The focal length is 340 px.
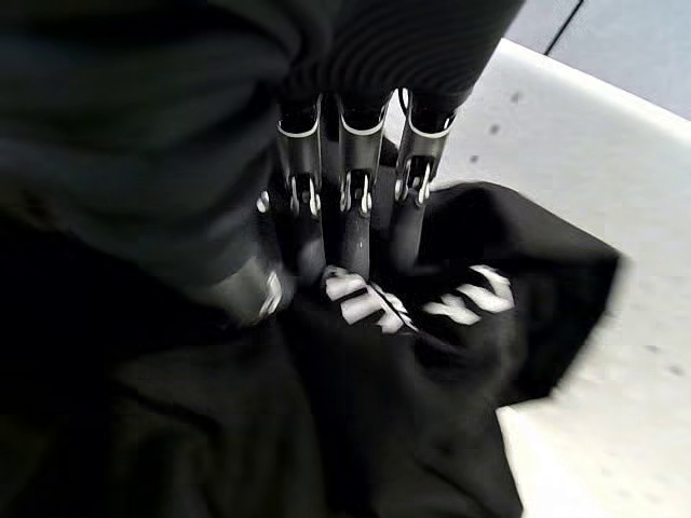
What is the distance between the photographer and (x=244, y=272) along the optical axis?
0.087m

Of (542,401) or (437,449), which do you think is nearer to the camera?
(437,449)

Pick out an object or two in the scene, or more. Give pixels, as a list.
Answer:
- cloth [431,399]
- pale floor [606,139]

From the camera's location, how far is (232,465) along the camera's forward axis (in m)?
0.081

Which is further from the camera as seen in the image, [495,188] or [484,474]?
[495,188]

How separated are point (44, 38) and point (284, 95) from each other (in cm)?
3.6

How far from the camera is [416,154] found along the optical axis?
10.6cm

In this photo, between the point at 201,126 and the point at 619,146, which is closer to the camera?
the point at 201,126

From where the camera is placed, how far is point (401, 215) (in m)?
0.114

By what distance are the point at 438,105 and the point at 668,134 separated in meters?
0.156

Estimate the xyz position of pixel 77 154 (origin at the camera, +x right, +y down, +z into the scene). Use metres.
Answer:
(-0.034, -0.016, 0.046)

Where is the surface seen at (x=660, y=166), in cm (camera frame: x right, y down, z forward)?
(16.0, -5.2, 16.3)

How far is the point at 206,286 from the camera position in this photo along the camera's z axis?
0.083m

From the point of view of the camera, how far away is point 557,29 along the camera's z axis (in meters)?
0.364

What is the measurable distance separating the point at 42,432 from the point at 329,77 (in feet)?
0.332

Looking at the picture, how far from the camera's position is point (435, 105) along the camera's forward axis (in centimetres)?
8.4

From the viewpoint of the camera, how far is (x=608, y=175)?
0.178 metres
